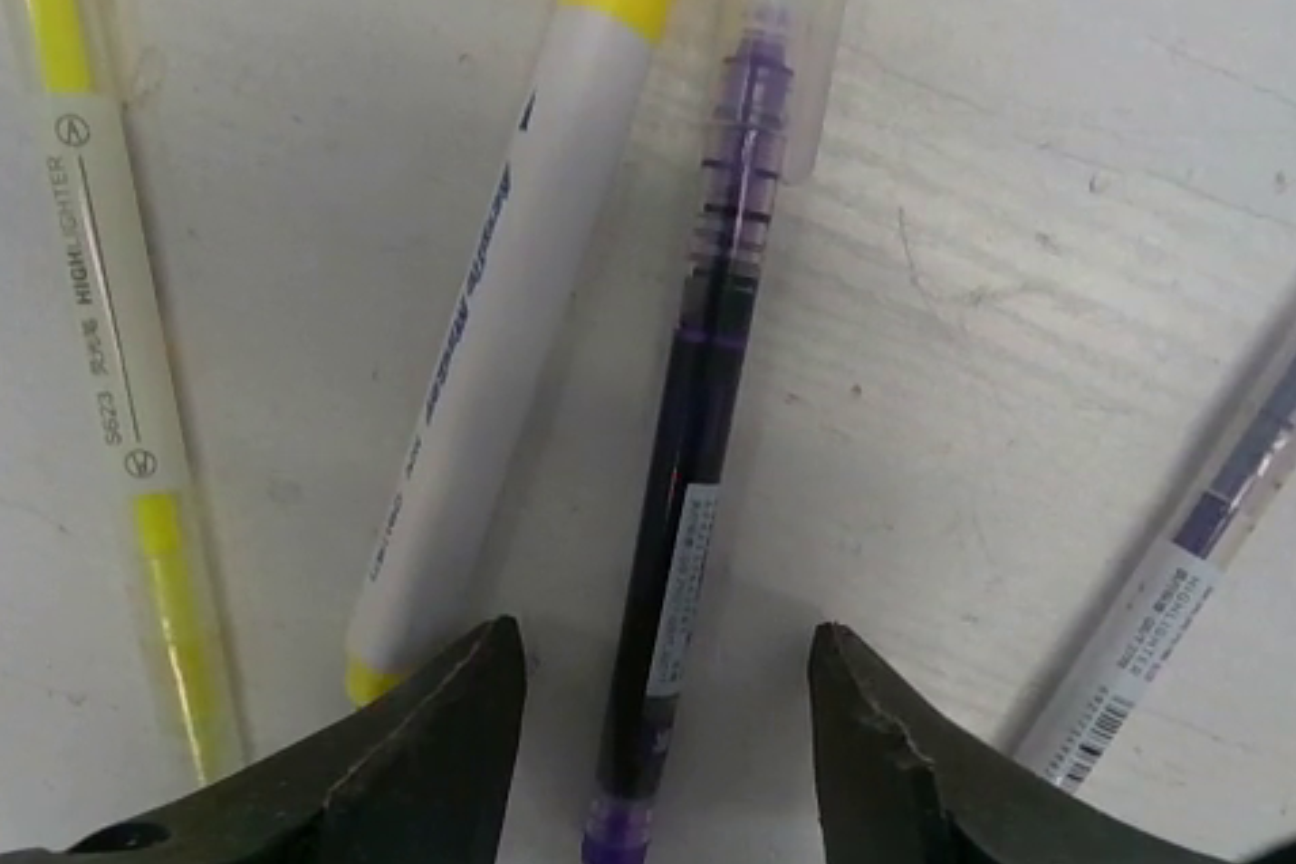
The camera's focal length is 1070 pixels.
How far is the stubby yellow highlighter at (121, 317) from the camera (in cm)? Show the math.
Actual span: about 1.0 cm
Opposite edges: (77, 326), (157, 310)
Apparent span = sqrt((157 - 77)^2 + (326 - 310)^2) = 82 px
Distance from the camera = focal length * actual span / apparent span = 1070 * 1.0 / 82 = 13.0 cm
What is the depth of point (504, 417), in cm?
13.7
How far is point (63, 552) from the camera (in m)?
0.144
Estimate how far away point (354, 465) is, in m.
0.143
